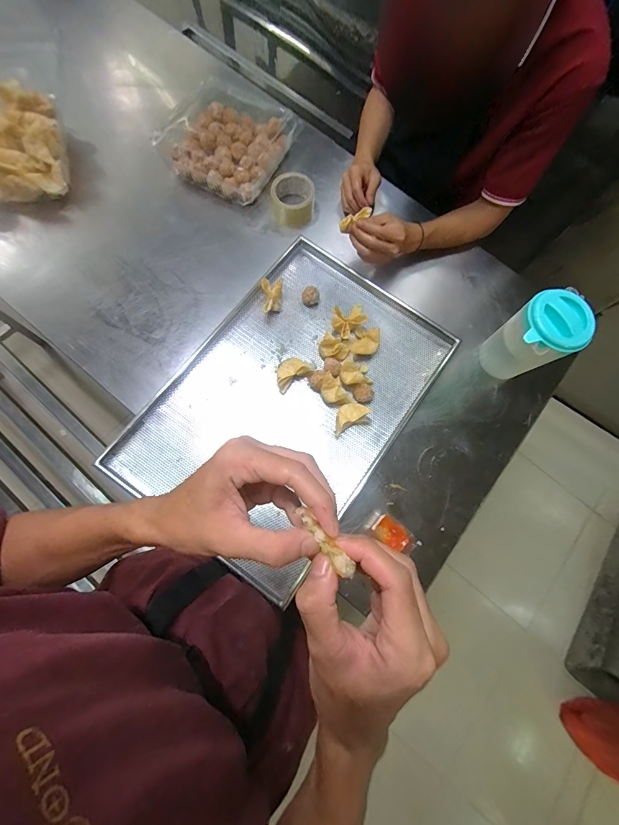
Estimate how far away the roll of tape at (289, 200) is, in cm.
76.8
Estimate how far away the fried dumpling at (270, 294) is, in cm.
70.3
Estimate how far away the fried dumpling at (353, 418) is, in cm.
67.1
